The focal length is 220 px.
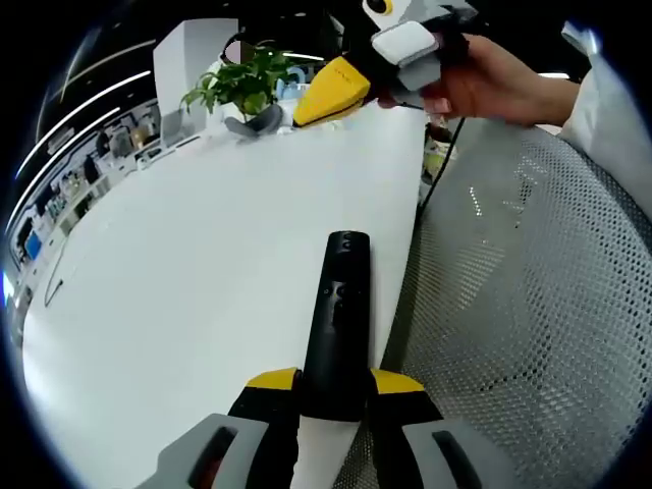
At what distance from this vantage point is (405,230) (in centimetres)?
21.2

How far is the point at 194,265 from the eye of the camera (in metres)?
0.185

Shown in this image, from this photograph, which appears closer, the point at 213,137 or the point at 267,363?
the point at 267,363

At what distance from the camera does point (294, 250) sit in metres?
0.196

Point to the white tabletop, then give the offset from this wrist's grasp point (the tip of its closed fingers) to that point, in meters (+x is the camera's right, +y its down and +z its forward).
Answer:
(194, 284), offset (-0.132, -0.030, 0.044)

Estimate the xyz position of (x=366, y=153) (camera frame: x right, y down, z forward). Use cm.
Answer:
(5.5, -20.9, 37.1)

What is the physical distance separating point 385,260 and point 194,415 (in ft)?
0.646

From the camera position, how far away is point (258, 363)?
4.93 inches

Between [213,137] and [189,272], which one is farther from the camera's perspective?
[213,137]

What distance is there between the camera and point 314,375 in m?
0.101

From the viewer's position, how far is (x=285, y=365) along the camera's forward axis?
0.411 ft

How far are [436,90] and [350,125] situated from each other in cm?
53.6

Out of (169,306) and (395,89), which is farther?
(169,306)

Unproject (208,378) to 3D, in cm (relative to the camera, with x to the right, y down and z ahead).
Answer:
(-9.0, 8.0, 11.4)

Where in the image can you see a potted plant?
(242,85)

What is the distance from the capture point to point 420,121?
2.285 feet

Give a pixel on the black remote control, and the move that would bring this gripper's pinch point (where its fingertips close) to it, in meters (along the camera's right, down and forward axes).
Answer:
(339, 321), offset (0.004, -0.018, -0.008)

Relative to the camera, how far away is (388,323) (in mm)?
144

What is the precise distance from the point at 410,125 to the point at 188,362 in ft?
2.676

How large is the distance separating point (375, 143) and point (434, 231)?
1.039 ft
